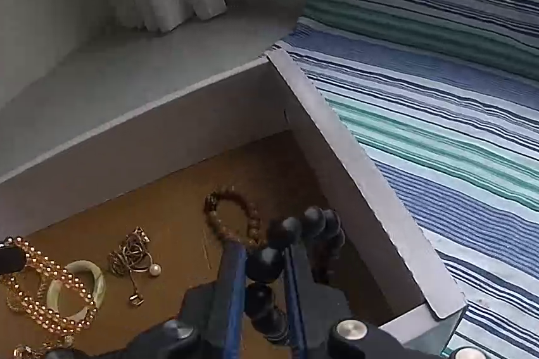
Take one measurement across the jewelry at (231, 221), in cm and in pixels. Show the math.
Real size: about 4.7 cm
Endpoints: (214, 233), (254, 206)
Size in the image = sqrt((254 - 214)^2 + (233 - 206)^2) = 48 px
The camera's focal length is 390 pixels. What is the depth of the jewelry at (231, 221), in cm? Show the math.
Distance = focal length * real size / size in the image = 390 * 4.7 / 48 = 38.2 cm
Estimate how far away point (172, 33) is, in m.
0.767
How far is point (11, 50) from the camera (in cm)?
79.5
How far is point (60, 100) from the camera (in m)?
0.713
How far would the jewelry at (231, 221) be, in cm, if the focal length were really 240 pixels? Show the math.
Distance = focal length * real size / size in the image = 240 * 4.7 / 48 = 23.5 cm
